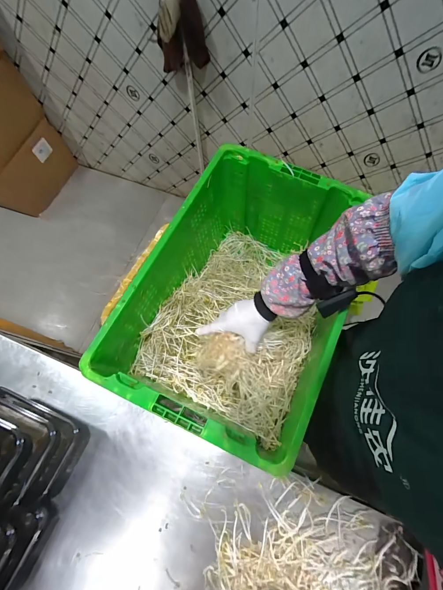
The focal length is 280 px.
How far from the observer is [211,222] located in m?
0.777

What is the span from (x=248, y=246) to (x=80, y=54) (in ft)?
3.296

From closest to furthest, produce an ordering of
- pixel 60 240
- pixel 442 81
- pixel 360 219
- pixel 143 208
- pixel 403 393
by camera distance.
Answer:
1. pixel 403 393
2. pixel 360 219
3. pixel 442 81
4. pixel 60 240
5. pixel 143 208

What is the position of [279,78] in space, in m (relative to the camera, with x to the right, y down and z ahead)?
(0.203, -0.732, 0.968)

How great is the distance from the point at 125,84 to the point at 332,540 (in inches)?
61.65

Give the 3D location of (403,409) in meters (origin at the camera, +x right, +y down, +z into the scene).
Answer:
(0.181, 0.113, 0.261)

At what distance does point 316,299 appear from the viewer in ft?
1.596

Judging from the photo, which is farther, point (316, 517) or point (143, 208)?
point (143, 208)

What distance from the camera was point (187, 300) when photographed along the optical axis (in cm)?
70.8

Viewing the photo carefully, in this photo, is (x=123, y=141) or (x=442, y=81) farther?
(x=123, y=141)

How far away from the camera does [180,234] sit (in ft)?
2.096

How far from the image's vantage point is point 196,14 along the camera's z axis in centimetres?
84.5

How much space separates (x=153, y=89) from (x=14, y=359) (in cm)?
110.4

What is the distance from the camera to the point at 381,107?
940mm

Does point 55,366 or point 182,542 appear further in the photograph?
point 55,366

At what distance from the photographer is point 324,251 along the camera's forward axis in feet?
1.357

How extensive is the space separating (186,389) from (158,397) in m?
0.140

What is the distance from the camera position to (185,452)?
50.8 centimetres

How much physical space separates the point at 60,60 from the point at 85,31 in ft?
0.705

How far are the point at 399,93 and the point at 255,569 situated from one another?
1286mm

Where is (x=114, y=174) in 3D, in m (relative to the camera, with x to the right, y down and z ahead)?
(-0.639, -0.730, 1.791)

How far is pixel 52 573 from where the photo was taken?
0.455 meters

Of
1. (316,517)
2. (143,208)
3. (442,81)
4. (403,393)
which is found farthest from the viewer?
(143,208)
